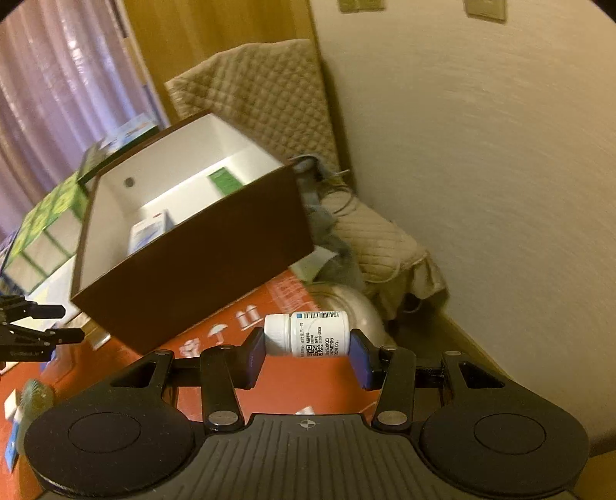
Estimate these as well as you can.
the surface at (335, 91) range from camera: 79.2 cm
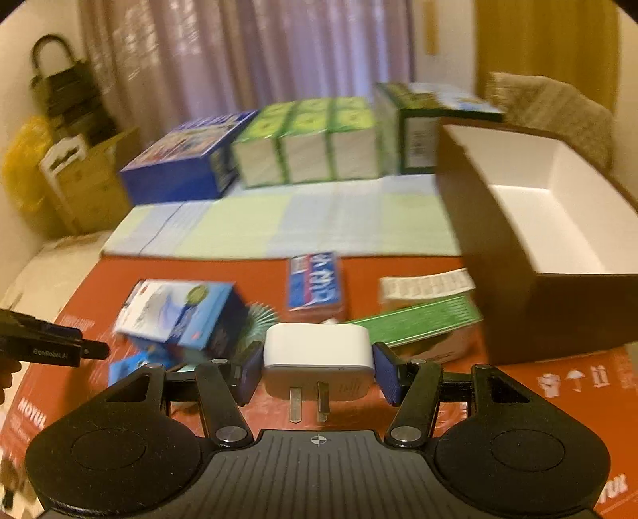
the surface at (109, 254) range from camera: 43.9 cm
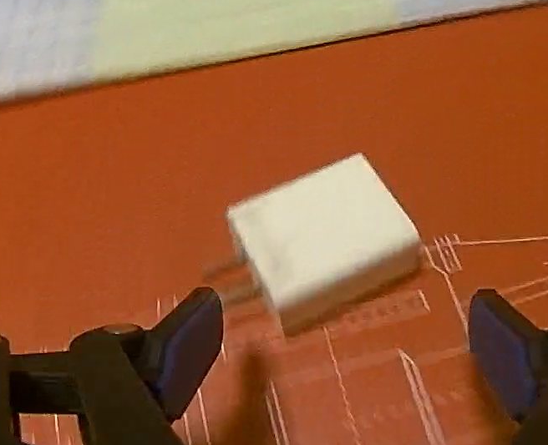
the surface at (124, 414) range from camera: 8.1 cm
